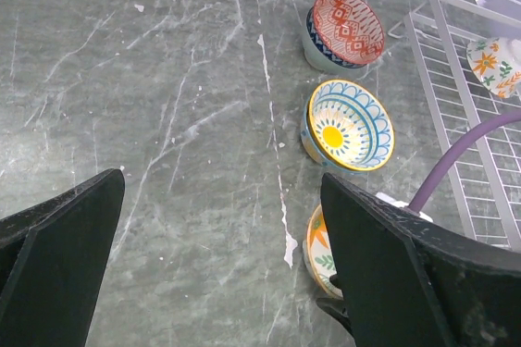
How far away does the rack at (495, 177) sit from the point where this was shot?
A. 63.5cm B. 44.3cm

B

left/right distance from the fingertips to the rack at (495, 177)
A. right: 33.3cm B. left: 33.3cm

A

